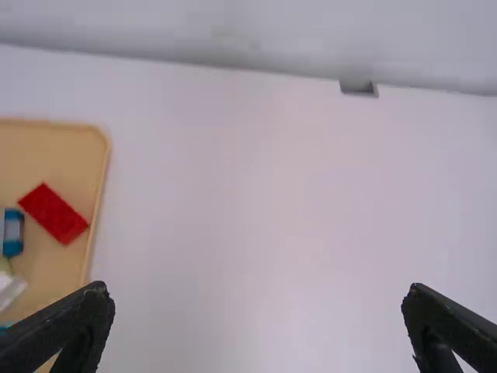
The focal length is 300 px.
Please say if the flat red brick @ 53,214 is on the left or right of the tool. Should be left.
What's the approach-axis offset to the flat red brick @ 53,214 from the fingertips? 194 mm.
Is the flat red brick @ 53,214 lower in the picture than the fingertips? No.
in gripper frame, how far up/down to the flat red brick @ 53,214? Move 85 mm down.
